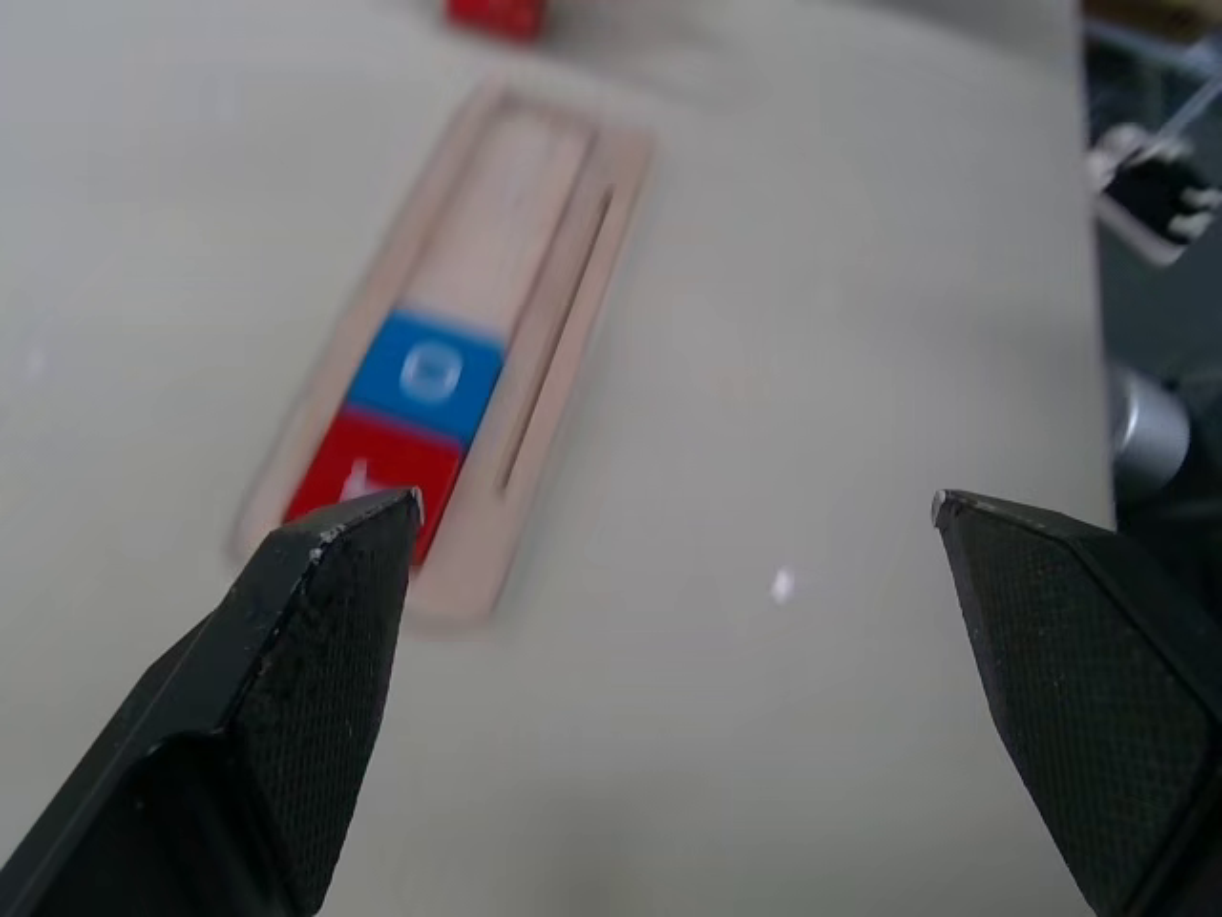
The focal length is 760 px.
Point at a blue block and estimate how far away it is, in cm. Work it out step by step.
Position in the image: (430, 371)
Edge pixels: (369, 350), (490, 399)
Apparent span = √((490 - 369)² + (399 - 350)²) = 131 px
Physical span ≈ 3.2 cm
Depth = focal length × physical span / apparent span = 760 × 3.2 / 131 = 18.6 cm
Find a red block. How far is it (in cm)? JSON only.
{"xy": [367, 453], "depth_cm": 17.2}
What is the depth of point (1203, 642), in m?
0.061
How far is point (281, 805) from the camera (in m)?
0.062
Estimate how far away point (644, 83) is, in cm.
25.3
